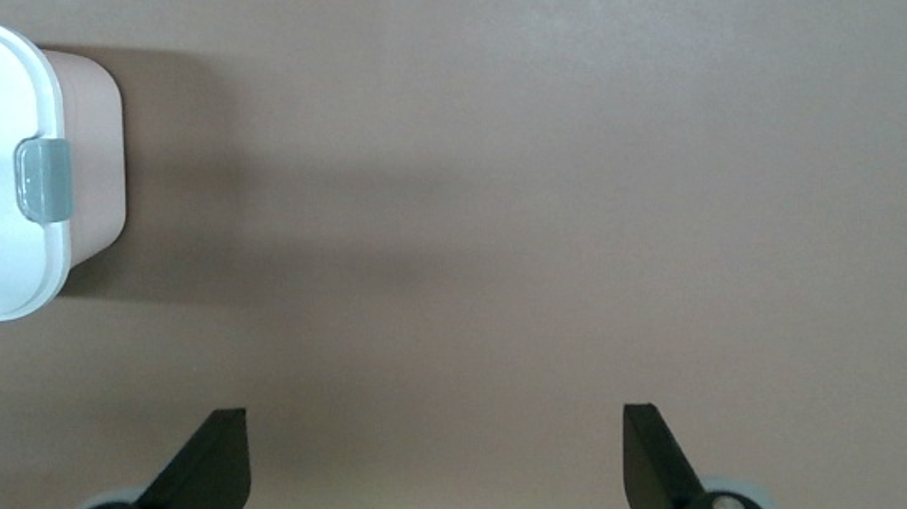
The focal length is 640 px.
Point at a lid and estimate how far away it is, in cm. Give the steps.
Position in the image: (7, 149)
Endpoints: (9, 32), (9, 318)
Size in pixels = 318 - 32 = 286 px
Physical size ≈ 22.5 cm
Depth = focal length × physical size / size in pixels = 640 × 22.5 / 286 = 50.3 cm
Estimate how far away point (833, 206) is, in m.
0.628
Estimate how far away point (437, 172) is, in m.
0.634
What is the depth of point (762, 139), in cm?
62.0
